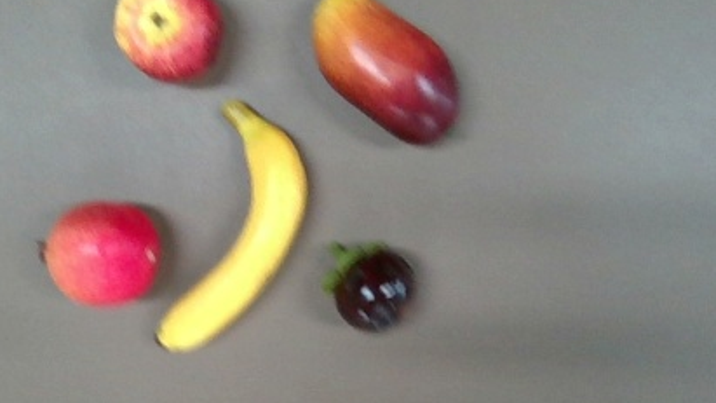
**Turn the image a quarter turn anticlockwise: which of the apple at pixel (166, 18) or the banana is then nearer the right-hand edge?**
the banana

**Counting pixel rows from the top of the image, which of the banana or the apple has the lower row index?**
the apple

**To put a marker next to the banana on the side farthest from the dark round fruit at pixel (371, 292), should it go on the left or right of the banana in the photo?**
left

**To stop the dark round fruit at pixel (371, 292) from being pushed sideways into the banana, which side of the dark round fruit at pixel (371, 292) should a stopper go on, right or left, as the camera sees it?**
left

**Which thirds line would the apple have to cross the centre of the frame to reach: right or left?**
right

